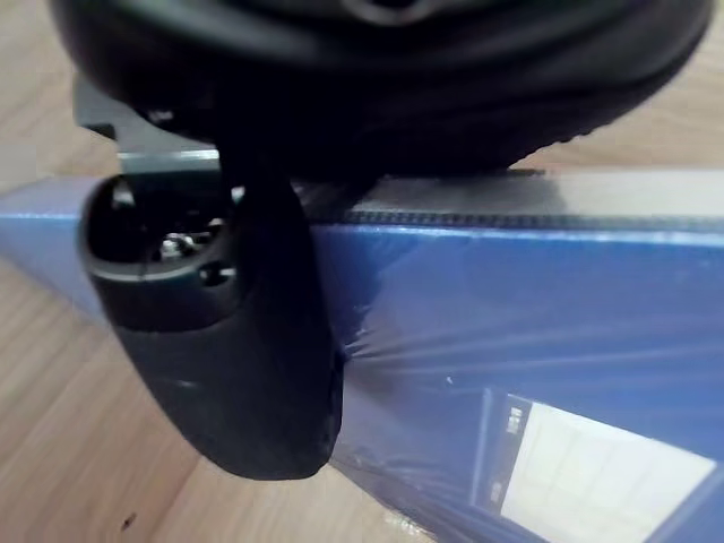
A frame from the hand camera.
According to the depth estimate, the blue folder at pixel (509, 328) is 6 centimeters from the camera.
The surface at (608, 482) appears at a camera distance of 9 centimeters.
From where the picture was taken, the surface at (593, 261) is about 5 centimeters away.
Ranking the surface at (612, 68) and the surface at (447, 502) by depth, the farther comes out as the surface at (447, 502).
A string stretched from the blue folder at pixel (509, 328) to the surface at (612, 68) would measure 4 centimeters.
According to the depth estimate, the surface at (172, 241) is 5 centimeters from the camera.
